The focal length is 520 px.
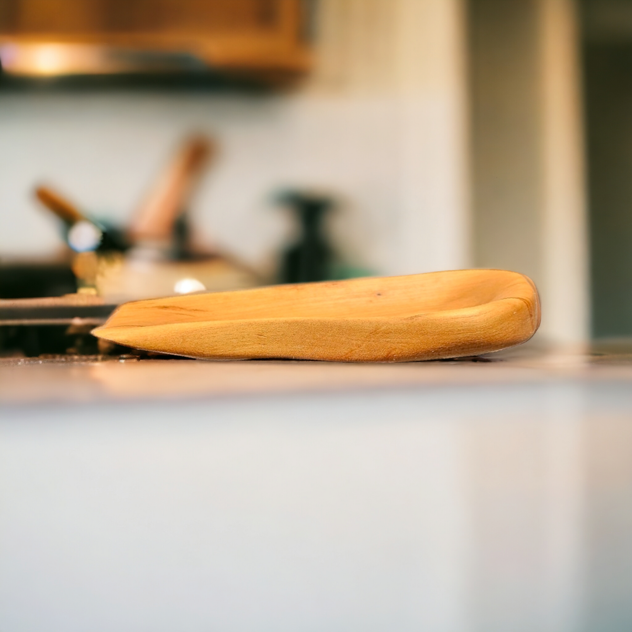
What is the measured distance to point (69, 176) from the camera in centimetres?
104

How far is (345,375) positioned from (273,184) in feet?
3.02

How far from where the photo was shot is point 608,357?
312mm

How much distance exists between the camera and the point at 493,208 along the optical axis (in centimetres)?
117

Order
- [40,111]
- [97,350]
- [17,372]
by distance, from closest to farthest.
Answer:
[17,372]
[97,350]
[40,111]

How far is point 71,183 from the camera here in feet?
3.43

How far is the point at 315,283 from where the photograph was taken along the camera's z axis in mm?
364

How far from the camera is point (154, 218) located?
3.43 feet

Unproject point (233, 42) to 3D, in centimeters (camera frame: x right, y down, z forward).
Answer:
(-16, -52, 98)

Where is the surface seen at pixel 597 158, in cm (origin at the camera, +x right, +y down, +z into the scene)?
(63, -36, 116)

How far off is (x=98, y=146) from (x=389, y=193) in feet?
2.00

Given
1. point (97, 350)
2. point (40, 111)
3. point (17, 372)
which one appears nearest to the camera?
point (17, 372)

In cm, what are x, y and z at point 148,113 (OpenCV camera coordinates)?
(-34, -41, 105)

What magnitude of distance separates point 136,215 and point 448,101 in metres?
0.71

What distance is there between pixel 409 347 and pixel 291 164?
90cm

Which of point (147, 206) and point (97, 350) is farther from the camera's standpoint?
point (147, 206)

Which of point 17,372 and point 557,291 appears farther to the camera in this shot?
point 557,291

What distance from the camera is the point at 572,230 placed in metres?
1.15

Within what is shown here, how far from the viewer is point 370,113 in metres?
1.12

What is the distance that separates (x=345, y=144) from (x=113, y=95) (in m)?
0.48

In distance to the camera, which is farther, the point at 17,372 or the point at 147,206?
the point at 147,206

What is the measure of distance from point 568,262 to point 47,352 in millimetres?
1093

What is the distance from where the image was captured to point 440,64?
112cm
